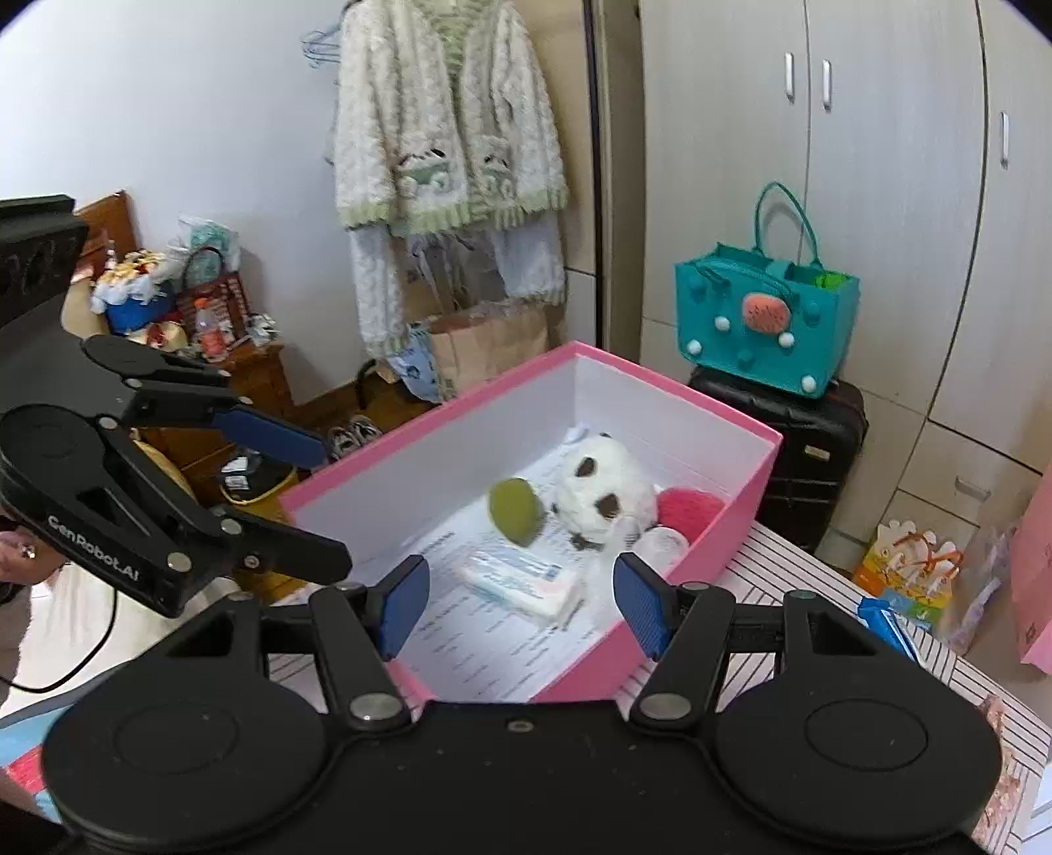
Q1. Turn the image a quarter turn counterclockwise. Which of the teal handbag or the white panda plush would then be further right?
A1. The white panda plush

Q2. To grab the green ball from the side while staying clear of the teal handbag, approach from its right or left side, camera's view?
A2. Left

Q3. Pulled directly away from the camera, would the teal handbag lead the way ahead of the white panda plush?
A3. Yes

Q4. If the two were slid sideways, each keeping its distance from the camera, until they overlapped in the picture, which of the green ball or the teal handbag would be partly hidden?
A4. The teal handbag

Q5. To help a person at the camera spot the green ball, should I tell them it's left or right of the teal handbag?
A5. Left

Q6. Treating the image as a 2D array with row 0 at the bottom, is the teal handbag in a lower-numbered row than the white panda plush?
A6. No

